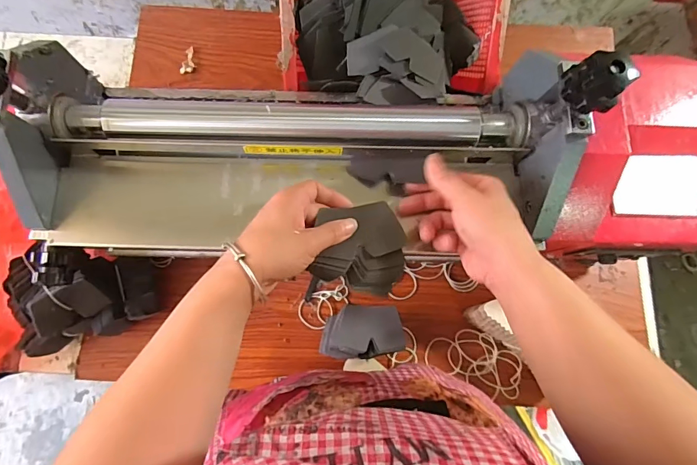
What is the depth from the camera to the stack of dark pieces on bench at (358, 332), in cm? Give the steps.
Edge pixels: (320, 340), (407, 340)
Real span across the line of sight ≈ 11.8 cm
Span in the image = 407 - 320 = 87 px
Focal length ≈ 400 px
Distance from the camera = focal length · real span / span in the image = 400 · 11.8 / 87 = 54.3 cm
